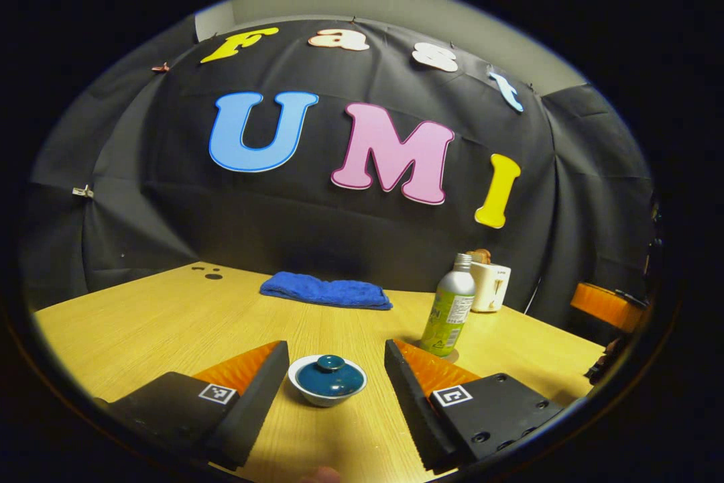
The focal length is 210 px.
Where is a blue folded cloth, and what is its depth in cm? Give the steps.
Location: (327, 291)
Edges: (263, 283), (389, 299)
Size in pixels = sqrt((389 - 263)^2 + (299 - 283)^2) = 127 px
Actual size ≈ 31.3 cm
Distance = focal length * actual size / size in pixels = 210 * 31.3 / 127 = 51.8 cm
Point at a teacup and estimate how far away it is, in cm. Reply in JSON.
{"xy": [327, 391], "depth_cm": 13.5}
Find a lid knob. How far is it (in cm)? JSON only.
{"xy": [331, 363], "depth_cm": 15.8}
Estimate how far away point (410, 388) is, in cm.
8.0
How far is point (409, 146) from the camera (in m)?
0.565
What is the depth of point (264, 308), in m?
0.398
